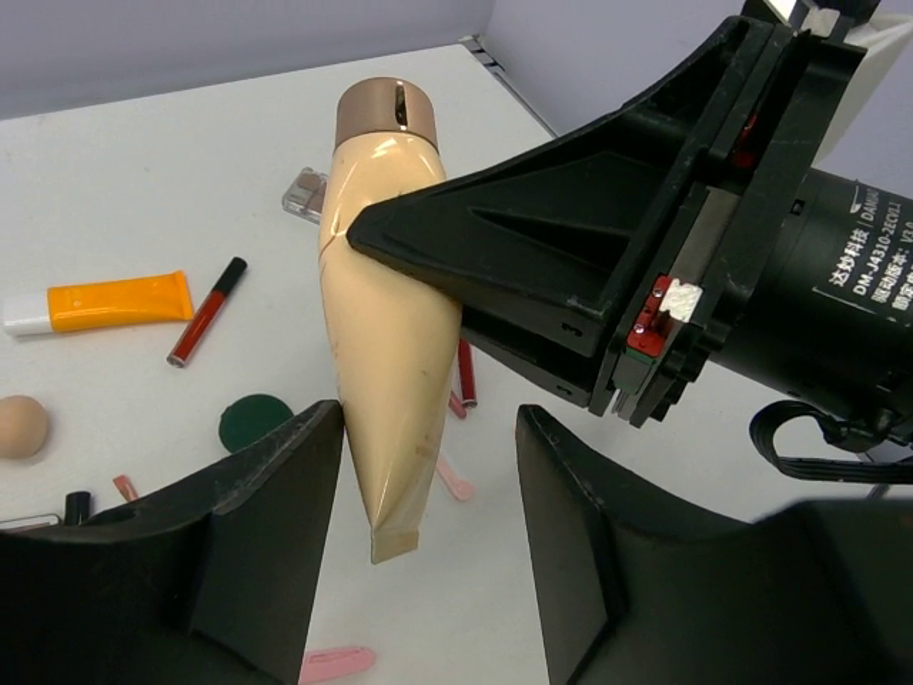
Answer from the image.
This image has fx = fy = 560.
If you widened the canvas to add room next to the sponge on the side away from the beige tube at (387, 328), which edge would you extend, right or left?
left
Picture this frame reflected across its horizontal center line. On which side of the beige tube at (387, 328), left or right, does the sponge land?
left
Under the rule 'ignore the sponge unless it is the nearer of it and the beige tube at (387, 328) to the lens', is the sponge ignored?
yes
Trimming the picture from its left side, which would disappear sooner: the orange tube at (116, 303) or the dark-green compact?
the orange tube
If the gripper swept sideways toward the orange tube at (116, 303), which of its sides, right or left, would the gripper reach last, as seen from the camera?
left
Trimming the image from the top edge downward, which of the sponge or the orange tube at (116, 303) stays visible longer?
the sponge
